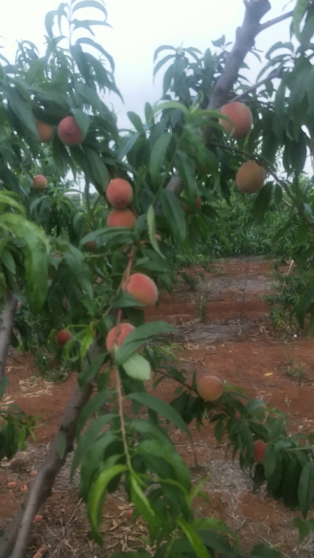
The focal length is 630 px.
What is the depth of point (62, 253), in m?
1.616
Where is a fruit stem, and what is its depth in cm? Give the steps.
Pixel: (122, 419)
Edge pixels: (116, 367), (130, 469)
Size in pixels = √((130 - 116)² + (469 - 367)²) = 103 px
Actual size ≈ 22.6 cm
Depth = focal length · actual size / size in pixels = 630 · 22.6 / 103 = 138.2 cm
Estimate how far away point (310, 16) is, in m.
1.639
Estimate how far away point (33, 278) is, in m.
1.469
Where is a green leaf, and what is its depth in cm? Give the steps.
Pixel: (100, 498)
Edge pixels: (94, 539), (110, 467)
Size in pixels = √((110 - 94)² + (539 - 467)²) = 74 px
Actual size ≈ 14.8 cm
Depth = focal length · actual size / size in pixels = 630 · 14.8 / 74 = 126.0 cm
